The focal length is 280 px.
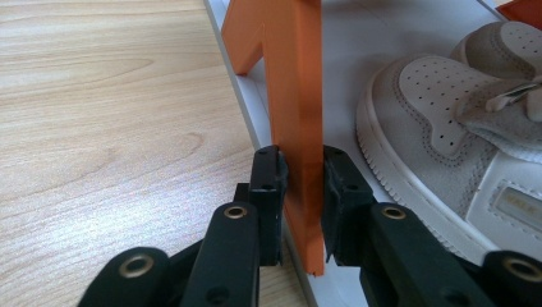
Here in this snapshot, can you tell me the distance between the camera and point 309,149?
75 mm

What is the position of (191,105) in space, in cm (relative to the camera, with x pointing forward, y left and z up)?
(15.3, 4.3, 2.6)

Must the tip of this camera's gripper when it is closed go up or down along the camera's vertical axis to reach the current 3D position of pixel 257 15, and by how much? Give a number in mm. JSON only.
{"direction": "up", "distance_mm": 52}

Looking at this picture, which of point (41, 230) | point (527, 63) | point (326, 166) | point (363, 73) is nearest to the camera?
point (326, 166)

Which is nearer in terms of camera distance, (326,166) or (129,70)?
(326,166)

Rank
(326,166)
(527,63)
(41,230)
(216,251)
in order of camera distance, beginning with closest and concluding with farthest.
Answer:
1. (216,251)
2. (326,166)
3. (41,230)
4. (527,63)

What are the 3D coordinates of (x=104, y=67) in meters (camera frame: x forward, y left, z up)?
(0.160, 0.096, 0.050)

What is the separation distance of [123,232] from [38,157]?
0.056 m

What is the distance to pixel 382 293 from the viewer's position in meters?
0.062

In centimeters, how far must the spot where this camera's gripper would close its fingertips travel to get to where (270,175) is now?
3.5

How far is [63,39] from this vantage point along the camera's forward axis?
167 millimetres

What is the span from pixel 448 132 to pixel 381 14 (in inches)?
5.41

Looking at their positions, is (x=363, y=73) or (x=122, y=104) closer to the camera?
(x=122, y=104)

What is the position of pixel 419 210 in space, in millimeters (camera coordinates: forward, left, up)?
(106, -58, -22)

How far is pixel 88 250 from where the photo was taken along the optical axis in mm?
109

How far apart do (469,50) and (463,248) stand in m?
0.117

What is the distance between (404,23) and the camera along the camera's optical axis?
0.208 metres

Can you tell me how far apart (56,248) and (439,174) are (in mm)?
149

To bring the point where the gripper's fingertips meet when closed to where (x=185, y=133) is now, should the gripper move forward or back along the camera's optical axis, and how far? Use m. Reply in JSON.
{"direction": "forward", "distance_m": 0.030}

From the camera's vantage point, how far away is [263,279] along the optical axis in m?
0.111

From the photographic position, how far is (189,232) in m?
0.117

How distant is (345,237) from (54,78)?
0.171 meters

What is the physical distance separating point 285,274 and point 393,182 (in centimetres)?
5.8

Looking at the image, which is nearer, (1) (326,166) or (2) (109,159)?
(1) (326,166)

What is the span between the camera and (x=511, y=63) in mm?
137

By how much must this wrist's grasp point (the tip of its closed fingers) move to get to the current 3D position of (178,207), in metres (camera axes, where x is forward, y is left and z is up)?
(0.010, 0.051, -0.018)

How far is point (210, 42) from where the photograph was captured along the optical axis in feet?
0.597
